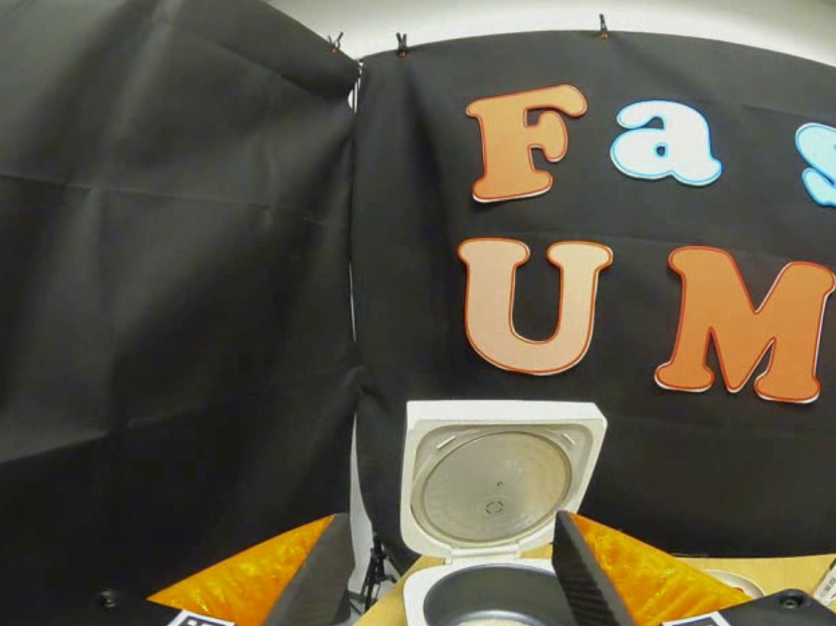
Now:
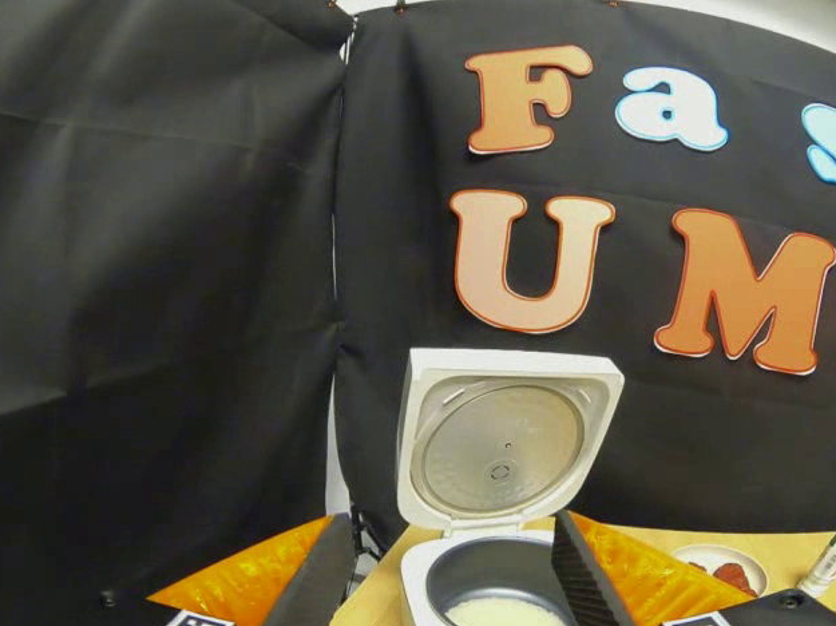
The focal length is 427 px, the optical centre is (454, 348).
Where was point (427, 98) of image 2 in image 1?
[432, 145]
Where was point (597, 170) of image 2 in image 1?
[595, 213]
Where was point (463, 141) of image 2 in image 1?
[467, 189]
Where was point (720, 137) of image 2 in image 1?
[714, 169]
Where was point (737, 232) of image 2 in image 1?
[733, 266]
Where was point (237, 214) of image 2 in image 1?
[258, 268]
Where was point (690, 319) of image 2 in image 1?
[690, 355]
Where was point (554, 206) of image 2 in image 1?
[555, 252]
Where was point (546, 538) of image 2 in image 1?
[540, 560]
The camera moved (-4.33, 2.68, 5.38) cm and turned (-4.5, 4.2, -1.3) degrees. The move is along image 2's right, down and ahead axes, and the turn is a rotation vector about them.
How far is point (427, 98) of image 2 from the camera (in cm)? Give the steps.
In image 1: (432, 145)
Lens distortion: too large to triangulate
Estimated depth ≈ 82.5 cm
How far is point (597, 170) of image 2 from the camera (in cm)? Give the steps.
In image 1: (595, 213)
Lens distortion: too large to triangulate
Estimated depth ≈ 73.0 cm
